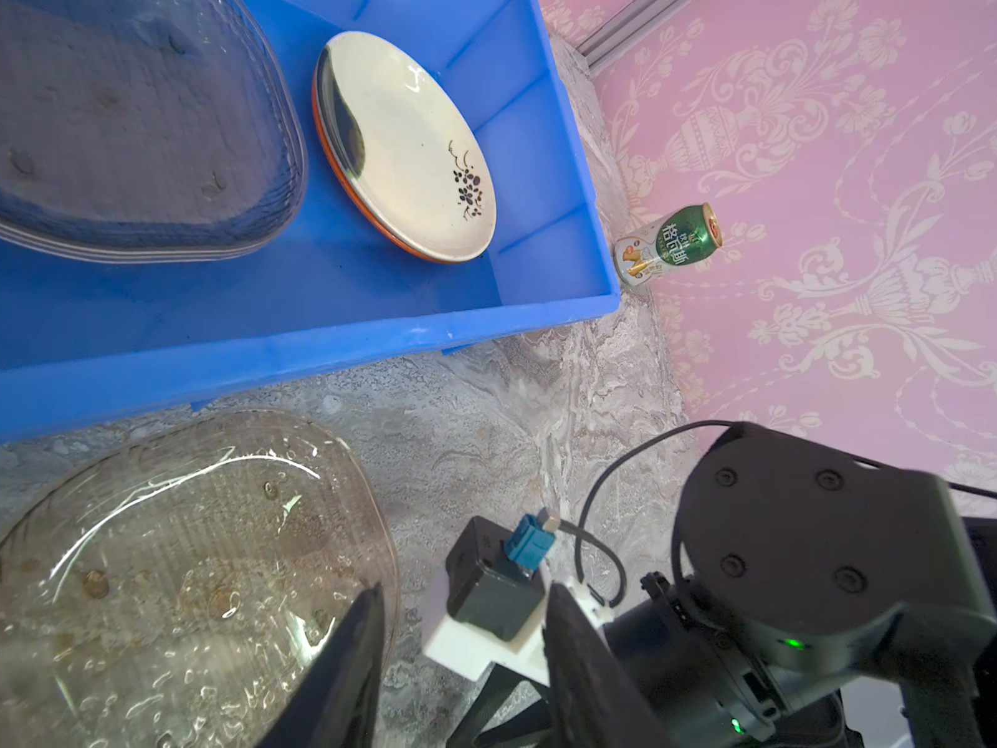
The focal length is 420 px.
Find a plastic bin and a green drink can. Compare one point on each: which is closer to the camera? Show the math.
Plastic bin: at (23, 344), depth ≈ 14.9 cm
Green drink can: at (680, 240), depth ≈ 50.1 cm
Depths: 14.9 < 50.1
Closer to the camera: plastic bin
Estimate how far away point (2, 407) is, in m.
0.080
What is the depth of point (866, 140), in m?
0.521
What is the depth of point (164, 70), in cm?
18.5
